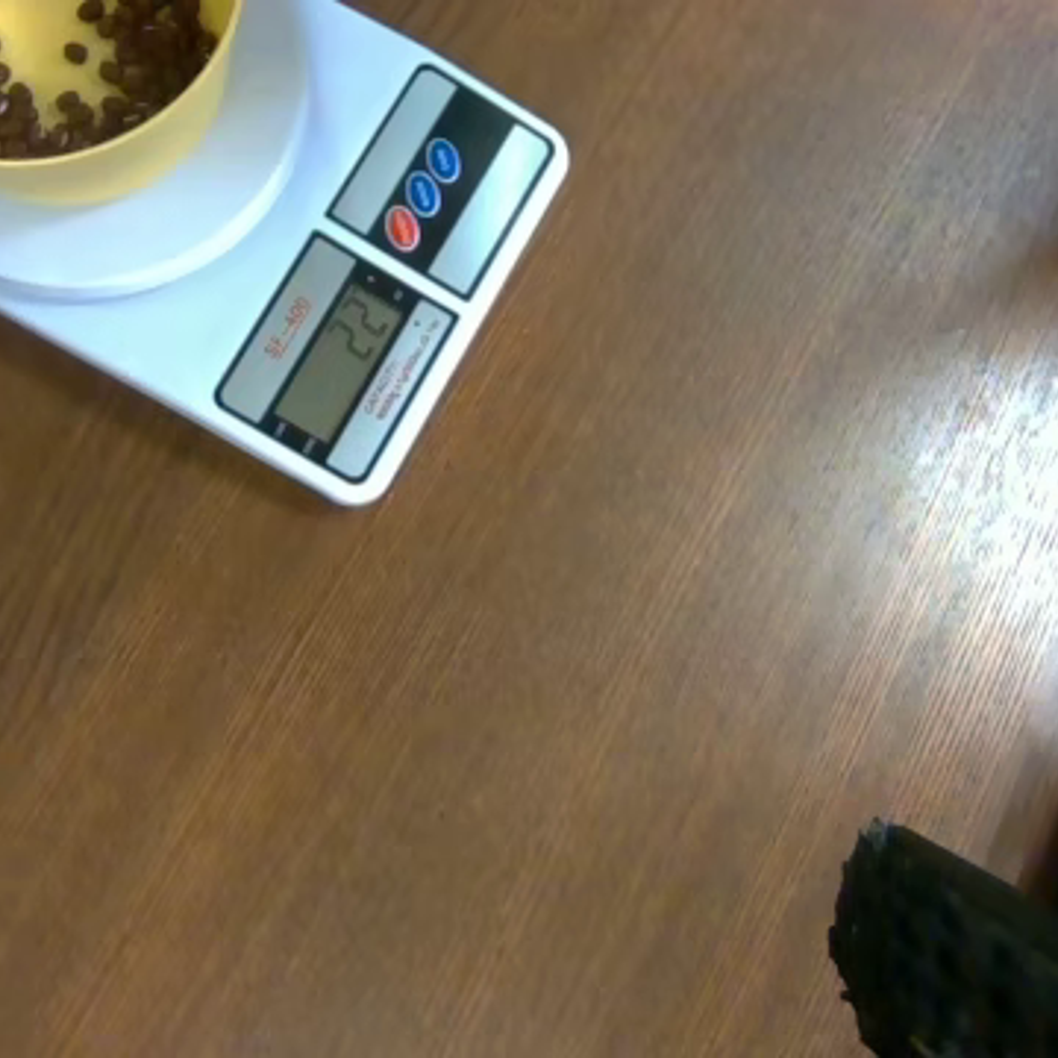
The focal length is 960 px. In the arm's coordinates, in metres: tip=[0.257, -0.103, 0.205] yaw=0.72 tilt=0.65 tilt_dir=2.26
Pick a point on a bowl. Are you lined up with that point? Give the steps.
Bowl: pixel (54, 177)
Spot straight below the gripper: (396, 763)
Offset right in the picture ≈ -0.095 m
Offset up in the picture ≈ 0.159 m
Picture right, in the arm's axes = (cos(yaw), sin(yaw)) = (cos(0.72), sin(0.72)) = (0.752, 0.659)
Picture up, in the arm's axes = (-sin(yaw), cos(yaw)) = (-0.659, 0.752)
Move = offset right * picture right + offset up * picture up = -0.095 * (0.752, 0.659) + 0.159 * (-0.659, 0.752) = (-0.176, 0.057) m
New position = tip + move = (0.257, -0.103) + (-0.176, 0.057) = (0.081, -0.046) m
Length of the move = sqrt((-0.176)^2 + 0.057^2) = 0.185 m
Lined up (within 0.02 m)? 0.185 >= 0.02, so no
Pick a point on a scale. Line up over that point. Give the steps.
Scale: pixel (277, 289)
Spot straight below the gripper: (396, 763)
Offset right in the picture ≈ -0.040 m
Offset up in the picture ≈ 0.152 m
Picture right, in the arm's axes = (cos(yaw), sin(yaw)) = (cos(0.72), sin(0.72)) = (0.752, 0.659)
Picture up, in the arm's axes = (-sin(yaw), cos(yaw)) = (-0.659, 0.752)
Move = offset right * picture right + offset up * picture up = -0.040 * (0.752, 0.659) + 0.152 * (-0.659, 0.752) = (-0.130, 0.088) m
New position = tip + move = (0.257, -0.103) + (-0.130, 0.088) = (0.127, -0.015) m
Length of the move = sqrt((-0.130)^2 + 0.088^2) = 0.157 m
Already lined up (within 0.02 m)? 0.157 >= 0.02, so no
